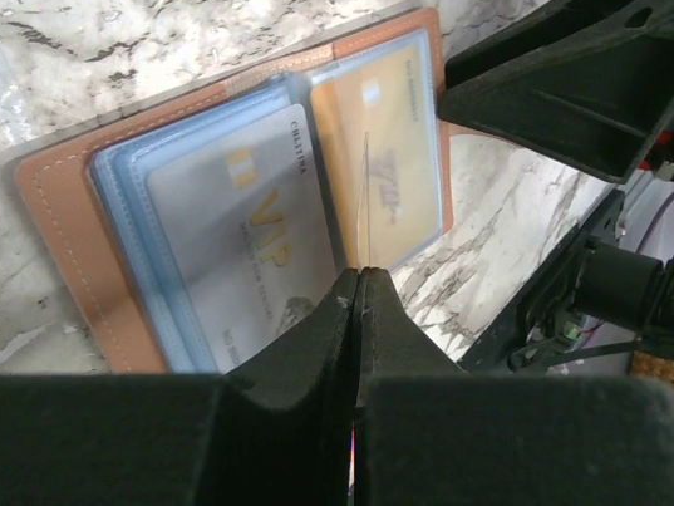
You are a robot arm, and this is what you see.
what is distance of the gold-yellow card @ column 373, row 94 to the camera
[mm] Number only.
202
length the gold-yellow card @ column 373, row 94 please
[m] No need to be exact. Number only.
0.09
